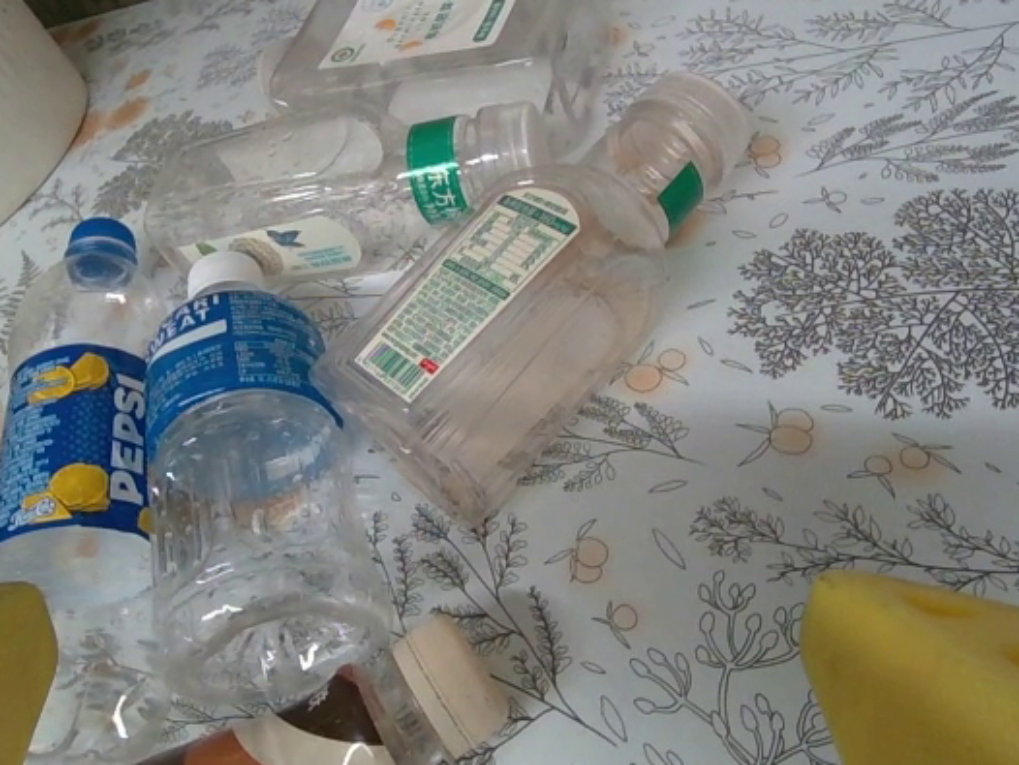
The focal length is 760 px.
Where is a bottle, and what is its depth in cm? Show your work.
Position in the image: (258, 500)
Edges: (149, 505), (349, 488)
Size in pixels = √((349 - 149)² + (505 - 488)²) = 201 px
Physical size ≈ 5.9 cm
Depth = focal length × physical size / size in pixels = 760 × 5.9 / 201 = 22.3 cm
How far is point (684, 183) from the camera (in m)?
0.240
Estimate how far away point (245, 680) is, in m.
0.202
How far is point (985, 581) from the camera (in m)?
0.180
